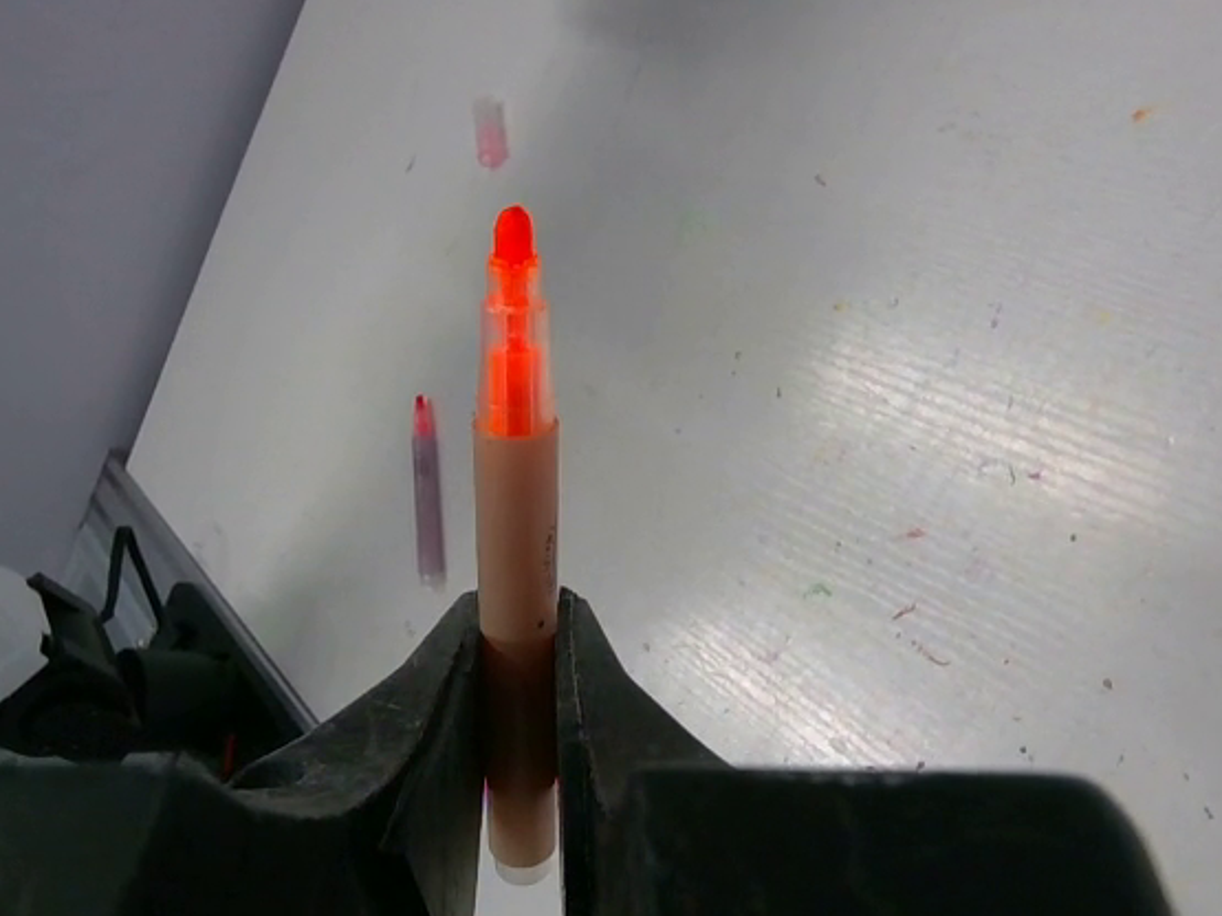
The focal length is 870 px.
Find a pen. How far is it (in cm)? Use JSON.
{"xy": [516, 421], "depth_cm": 10.4}
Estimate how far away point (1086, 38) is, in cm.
28.8
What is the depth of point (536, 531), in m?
0.11
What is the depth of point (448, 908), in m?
0.09
